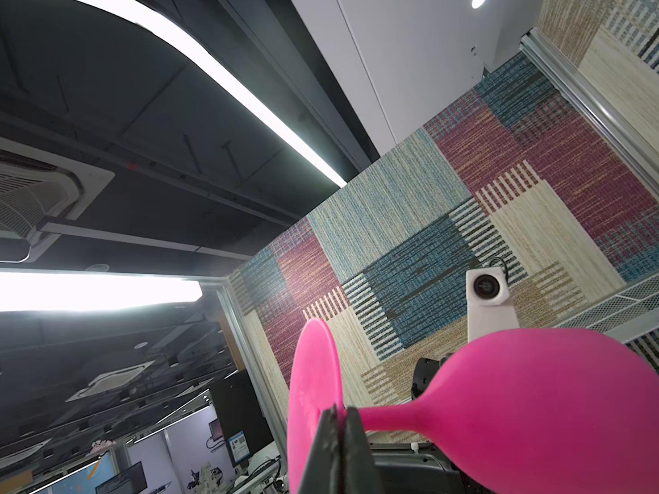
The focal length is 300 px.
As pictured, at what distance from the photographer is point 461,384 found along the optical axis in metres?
0.138

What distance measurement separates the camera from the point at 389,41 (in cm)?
201.6

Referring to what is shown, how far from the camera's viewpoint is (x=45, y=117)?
1654mm

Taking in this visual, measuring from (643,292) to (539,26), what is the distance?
56.6cm

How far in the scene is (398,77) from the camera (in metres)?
2.341

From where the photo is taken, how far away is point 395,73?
229.2 centimetres

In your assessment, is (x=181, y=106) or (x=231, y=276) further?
(x=181, y=106)

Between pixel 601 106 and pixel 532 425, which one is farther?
pixel 601 106

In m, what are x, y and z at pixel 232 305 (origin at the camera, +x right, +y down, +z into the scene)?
(-0.298, 0.171, 0.936)

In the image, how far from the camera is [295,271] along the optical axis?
2.882ft

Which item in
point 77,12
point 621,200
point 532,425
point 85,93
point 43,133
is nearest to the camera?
point 532,425

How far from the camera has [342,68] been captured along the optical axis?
203.7 centimetres

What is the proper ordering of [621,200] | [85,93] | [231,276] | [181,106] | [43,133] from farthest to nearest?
[181,106], [85,93], [43,133], [231,276], [621,200]

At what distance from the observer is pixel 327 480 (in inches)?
2.52

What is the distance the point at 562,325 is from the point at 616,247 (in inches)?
7.57

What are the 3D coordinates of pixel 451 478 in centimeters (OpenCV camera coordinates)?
(13.1, 23.3, 31.8)

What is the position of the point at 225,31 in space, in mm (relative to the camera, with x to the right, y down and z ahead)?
(-718, -1402, 2125)

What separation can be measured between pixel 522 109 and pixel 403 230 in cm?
38.1

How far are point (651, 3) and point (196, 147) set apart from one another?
9.918 ft

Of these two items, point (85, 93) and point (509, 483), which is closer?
point (509, 483)

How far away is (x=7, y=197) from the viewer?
1644 millimetres

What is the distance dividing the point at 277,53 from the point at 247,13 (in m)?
0.350

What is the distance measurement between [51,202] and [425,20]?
100.78 inches
